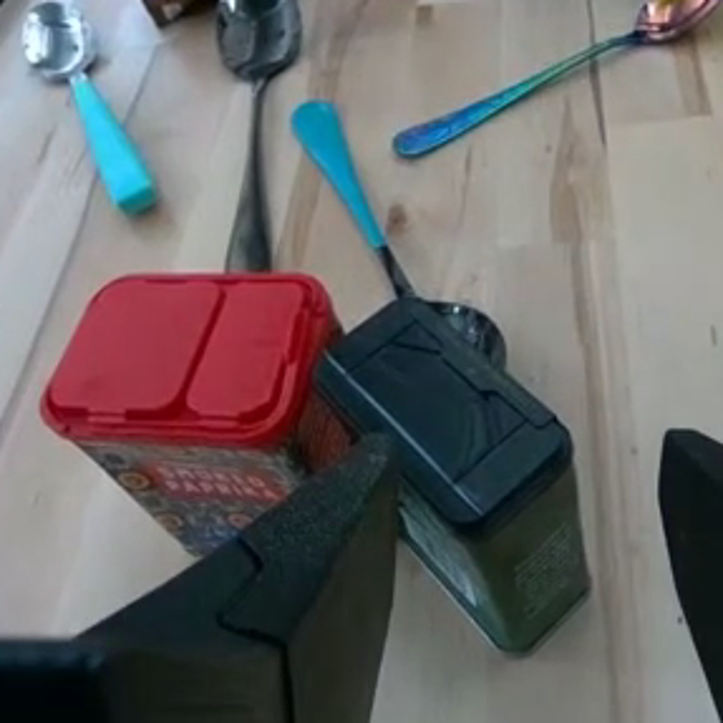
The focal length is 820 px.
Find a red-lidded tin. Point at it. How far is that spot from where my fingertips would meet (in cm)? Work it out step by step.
Where the fingertips would meet: at (531, 465), depth ≈ 11.0 cm
Red-lidded tin: at (182, 399), depth ≈ 18.3 cm
Ahead = object depth - fingertip depth = 18.3 - 11.0 = 7.3 cm
Right of the fingertips ≈ -7.1 cm
Down from the fingertips ≈ -0.2 cm
Total distance = √(ahead² + right² + down²) = √(7.3² + (-7.1)² + (-0.2)²) = 10.2 cm
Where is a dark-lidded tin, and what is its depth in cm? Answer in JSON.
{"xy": [411, 386], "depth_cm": 17.3}
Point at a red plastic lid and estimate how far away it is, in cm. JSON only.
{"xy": [192, 348], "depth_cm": 19.1}
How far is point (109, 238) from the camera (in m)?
0.348
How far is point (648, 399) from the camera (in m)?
0.254
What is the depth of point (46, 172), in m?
0.385
